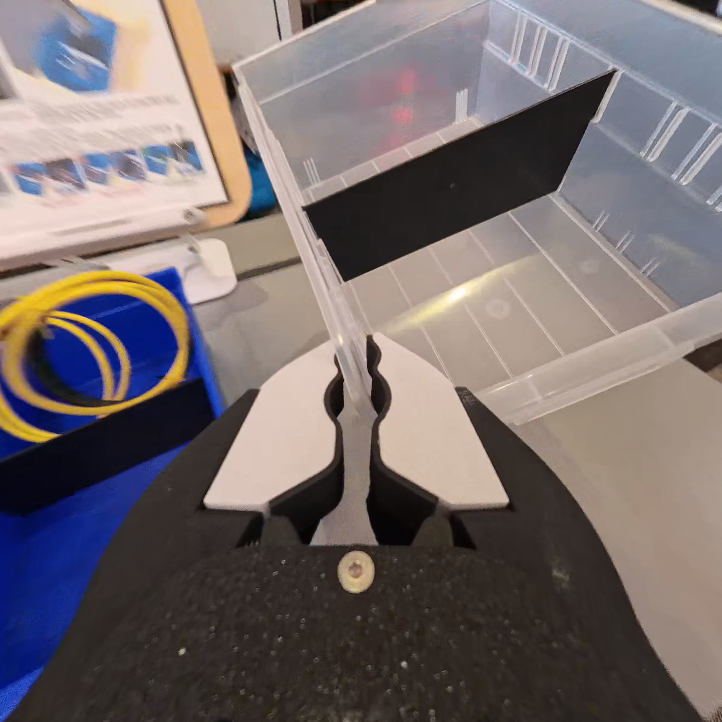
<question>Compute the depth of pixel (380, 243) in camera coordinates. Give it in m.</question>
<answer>0.220 m.</answer>
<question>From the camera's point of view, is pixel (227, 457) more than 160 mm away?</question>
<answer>No.</answer>
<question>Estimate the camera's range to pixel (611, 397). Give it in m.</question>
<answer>0.327 m.</answer>
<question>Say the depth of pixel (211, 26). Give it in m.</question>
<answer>4.097 m.</answer>
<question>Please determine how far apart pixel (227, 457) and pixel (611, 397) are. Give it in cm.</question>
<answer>39.5 cm.</answer>
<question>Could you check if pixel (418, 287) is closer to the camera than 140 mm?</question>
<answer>No.</answer>
